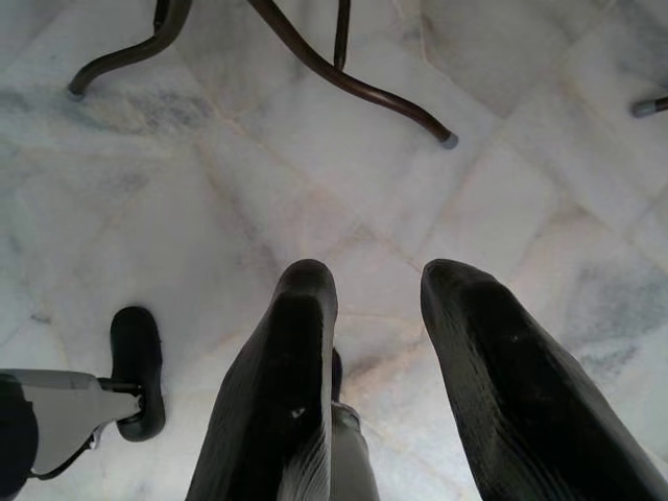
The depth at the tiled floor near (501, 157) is 0.722 m.
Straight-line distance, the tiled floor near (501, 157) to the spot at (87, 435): 0.719 m.
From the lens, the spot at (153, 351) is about 0.644 m away.
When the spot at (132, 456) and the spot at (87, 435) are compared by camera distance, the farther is the spot at (132, 456).
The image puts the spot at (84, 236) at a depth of 0.686 m.
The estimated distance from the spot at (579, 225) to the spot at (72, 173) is 0.856 m.
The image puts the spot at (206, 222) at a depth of 0.692 m.
